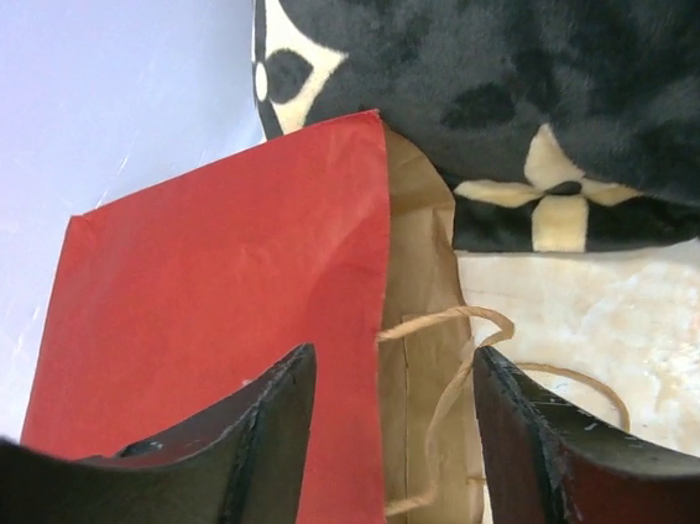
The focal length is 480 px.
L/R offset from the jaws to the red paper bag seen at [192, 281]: Left by 11.3 centimetres.
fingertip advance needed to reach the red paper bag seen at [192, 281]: 9.7 centimetres.
